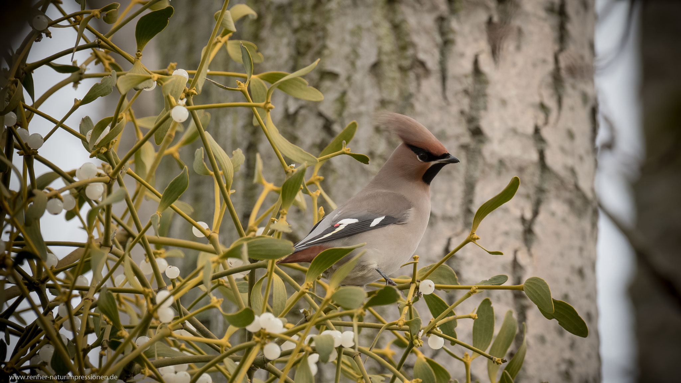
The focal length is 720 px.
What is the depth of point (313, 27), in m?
0.532
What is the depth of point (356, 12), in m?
0.532
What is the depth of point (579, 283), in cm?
53.2
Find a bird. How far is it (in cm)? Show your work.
Location: (383, 208)
Opposite edges: (328, 274), (434, 136)
Span in pixels = √((434 - 328)² + (274 - 136)²) = 174 px
True span ≈ 11.3 cm
Distance from the camera = focal length · true span / span in pixels = 720 · 11.3 / 174 = 46.8 cm
